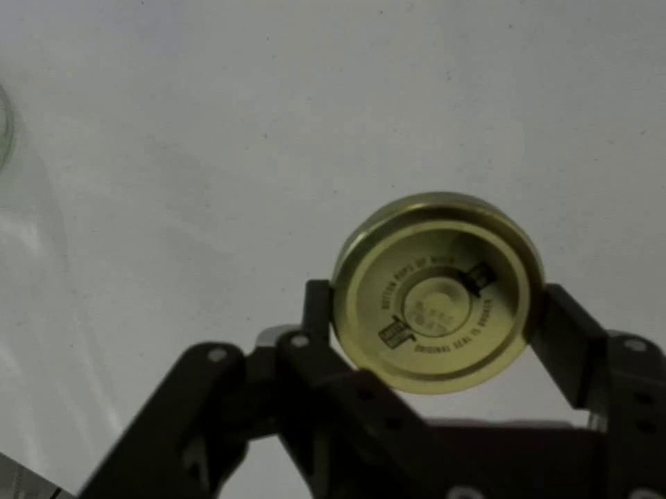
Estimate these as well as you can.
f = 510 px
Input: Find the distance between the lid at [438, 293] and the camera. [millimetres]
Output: 149mm.
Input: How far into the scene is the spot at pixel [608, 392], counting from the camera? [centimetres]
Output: 9.8cm or so.
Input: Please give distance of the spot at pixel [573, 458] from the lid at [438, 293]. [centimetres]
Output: Best guess: 6.7cm.
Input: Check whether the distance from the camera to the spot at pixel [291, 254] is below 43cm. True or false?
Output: true
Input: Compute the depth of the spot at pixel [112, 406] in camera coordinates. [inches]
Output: Around 13.2in.
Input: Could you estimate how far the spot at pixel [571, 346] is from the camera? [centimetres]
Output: Estimated at 13.8cm.
